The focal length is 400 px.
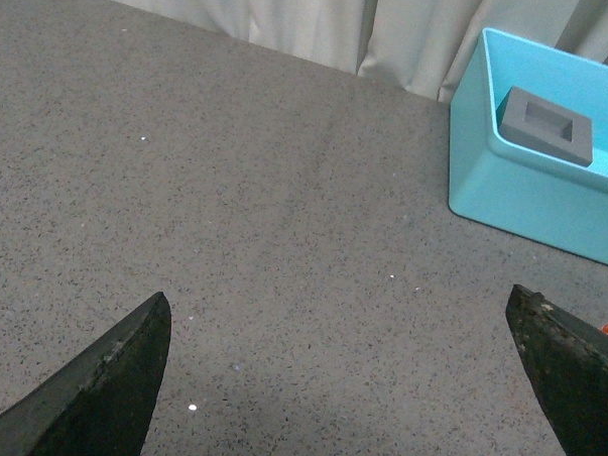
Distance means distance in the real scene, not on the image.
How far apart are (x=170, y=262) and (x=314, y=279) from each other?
11.8 cm

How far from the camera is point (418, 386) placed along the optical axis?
30.1 cm

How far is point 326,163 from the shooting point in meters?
0.436

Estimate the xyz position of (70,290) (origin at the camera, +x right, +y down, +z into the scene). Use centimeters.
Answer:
(-17.2, 4.6, 29.0)

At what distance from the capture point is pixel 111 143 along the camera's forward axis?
15.37 inches

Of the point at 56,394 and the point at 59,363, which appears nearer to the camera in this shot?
the point at 56,394

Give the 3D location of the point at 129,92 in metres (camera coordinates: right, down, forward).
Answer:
(-0.196, -0.152, 0.446)

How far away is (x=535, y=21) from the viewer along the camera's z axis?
48.0cm

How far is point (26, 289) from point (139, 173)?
140 mm

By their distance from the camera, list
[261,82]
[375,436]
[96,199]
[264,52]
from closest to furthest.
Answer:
[375,436] → [96,199] → [261,82] → [264,52]

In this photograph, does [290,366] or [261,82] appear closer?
[290,366]

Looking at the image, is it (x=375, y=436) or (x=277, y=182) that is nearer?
(x=375, y=436)

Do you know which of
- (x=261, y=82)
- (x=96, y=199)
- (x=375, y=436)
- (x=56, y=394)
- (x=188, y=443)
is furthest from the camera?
(x=261, y=82)

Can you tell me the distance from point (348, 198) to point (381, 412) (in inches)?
8.02

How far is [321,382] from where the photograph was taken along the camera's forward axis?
0.942ft

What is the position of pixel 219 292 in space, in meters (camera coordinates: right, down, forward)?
(-0.067, 0.050, 0.315)

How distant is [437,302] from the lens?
0.352 m

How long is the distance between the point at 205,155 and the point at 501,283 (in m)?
0.313

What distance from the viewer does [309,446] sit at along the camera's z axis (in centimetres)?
26.0

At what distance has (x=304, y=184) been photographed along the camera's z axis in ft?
1.342

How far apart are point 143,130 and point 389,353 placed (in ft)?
1.053

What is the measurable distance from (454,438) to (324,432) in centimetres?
9.5

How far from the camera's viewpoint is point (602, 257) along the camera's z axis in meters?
0.418
